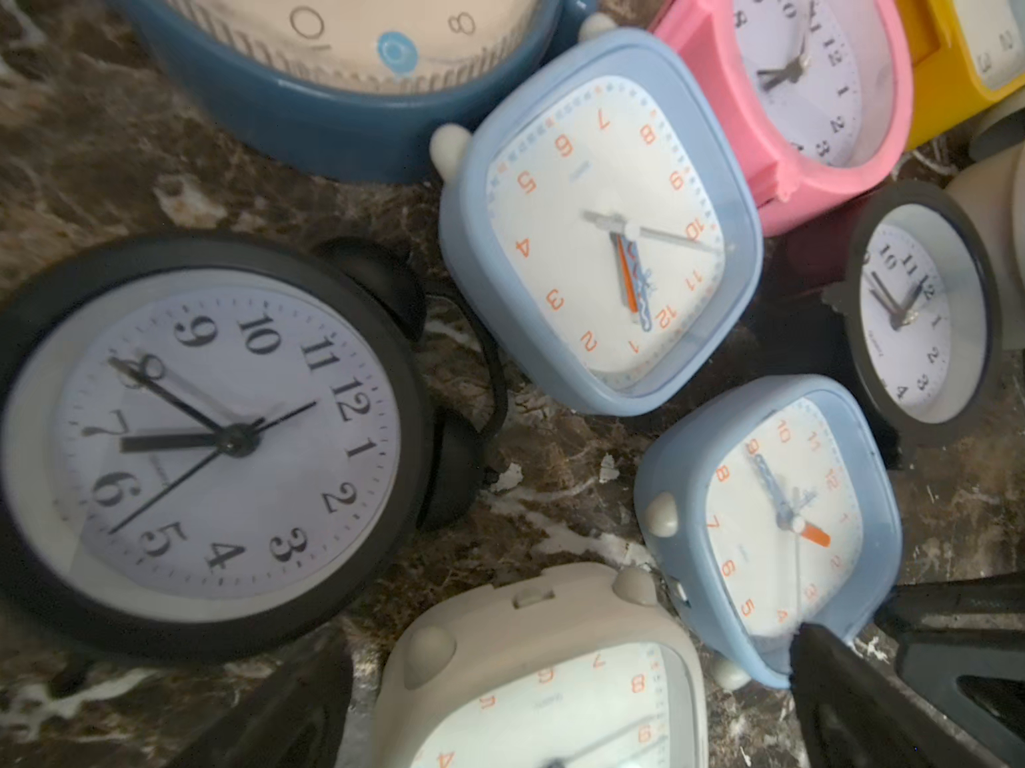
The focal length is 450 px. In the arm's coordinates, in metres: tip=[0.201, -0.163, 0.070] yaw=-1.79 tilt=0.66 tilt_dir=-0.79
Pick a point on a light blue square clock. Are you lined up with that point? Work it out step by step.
Light blue square clock: at (768, 511)
Spot straight below the gripper: (497, 569)
Gap right in the image ≈ 0.093 m
Gap up in the image ≈ 0.017 m
Image right, in the arm's axes = (cos(yaw), sin(yaw)) = (cos(-1.79), sin(-1.79)) = (-0.217, -0.976)
Image up, in the arm's axes = (-sin(yaw), cos(yaw)) = (0.976, -0.217)
Move = gap right · image right + gap up · image up = 0.093 · (-0.217, -0.976) + 0.017 · (0.976, -0.217) = (-0.004, -0.094) m
Goal = tip + move = (0.201, -0.163) + (-0.004, -0.094) = (0.197, -0.257) m
Distance to move = √((-0.004)² + (-0.094)²) = 0.094 m
Lined up (within 0.02 m)? 0.094 ≥ 0.02, so no
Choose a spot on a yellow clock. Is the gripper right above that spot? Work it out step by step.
Yellow clock: at (990, 31)
Spot straight below the gripper: (497, 569)
Gap right in the image ≈ 0.246 m
Gap up in the image ≈ 0.235 m
Image right, in the arm's axes = (cos(yaw), sin(yaw)) = (cos(-1.79), sin(-1.79)) = (-0.217, -0.976)
Image up, in the arm's axes = (-sin(yaw), cos(yaw)) = (0.976, -0.217)
Move = gap right · image right + gap up · image up = 0.246 · (-0.217, -0.976) + 0.235 · (0.976, -0.217) = (0.176, -0.291) m
Goal = tip + move = (0.201, -0.163) + (0.176, -0.291) = (0.377, -0.454) m
Distance to move = √(0.176² + (-0.291)²) = 0.340 m
Lined up (within 0.02 m)? 0.340 ≥ 0.02, so no
